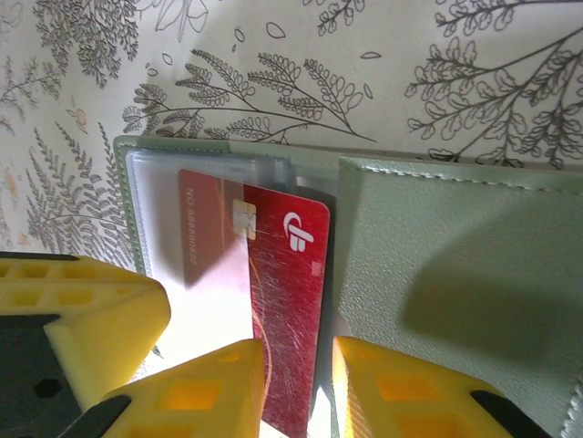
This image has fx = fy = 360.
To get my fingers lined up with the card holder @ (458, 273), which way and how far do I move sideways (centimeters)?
3.5 cm right.
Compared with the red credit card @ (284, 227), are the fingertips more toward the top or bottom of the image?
Bottom.
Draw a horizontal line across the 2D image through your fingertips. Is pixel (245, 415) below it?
Yes.
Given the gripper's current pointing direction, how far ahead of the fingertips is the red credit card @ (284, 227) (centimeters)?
1.8 cm.
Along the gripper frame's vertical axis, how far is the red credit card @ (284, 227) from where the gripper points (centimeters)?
2.8 cm up.
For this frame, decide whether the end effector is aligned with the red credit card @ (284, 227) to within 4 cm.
Yes.
